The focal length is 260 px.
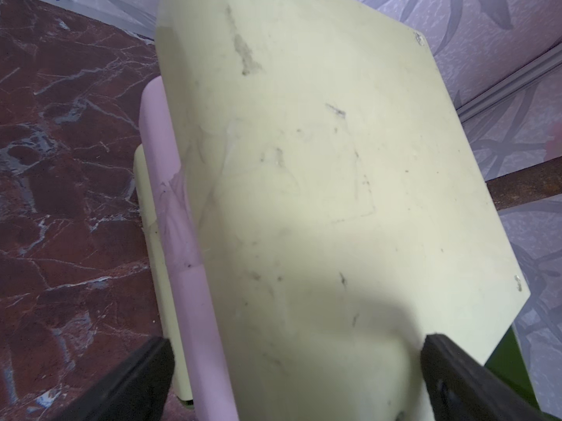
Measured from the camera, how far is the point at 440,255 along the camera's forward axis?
123 mm

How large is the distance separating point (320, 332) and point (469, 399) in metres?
0.04

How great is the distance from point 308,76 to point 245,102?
0.04 m

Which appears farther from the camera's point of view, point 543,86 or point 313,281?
point 543,86

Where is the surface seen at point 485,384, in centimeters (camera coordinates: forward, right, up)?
(6.5, 5.2, -4.2)

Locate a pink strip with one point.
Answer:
[183,231]

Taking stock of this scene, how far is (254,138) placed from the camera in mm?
90

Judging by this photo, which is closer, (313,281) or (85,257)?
(313,281)

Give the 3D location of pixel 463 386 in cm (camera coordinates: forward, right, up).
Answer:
(7.0, 5.0, -4.5)

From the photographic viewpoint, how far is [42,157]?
0.25m

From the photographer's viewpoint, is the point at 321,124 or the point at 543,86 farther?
the point at 543,86

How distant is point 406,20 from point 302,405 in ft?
1.74

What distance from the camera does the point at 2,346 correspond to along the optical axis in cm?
20.4

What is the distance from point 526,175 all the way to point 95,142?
1.909ft

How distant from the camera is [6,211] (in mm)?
227

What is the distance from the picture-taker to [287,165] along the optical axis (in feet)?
0.30

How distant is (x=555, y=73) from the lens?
0.52 meters

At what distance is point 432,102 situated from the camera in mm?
174
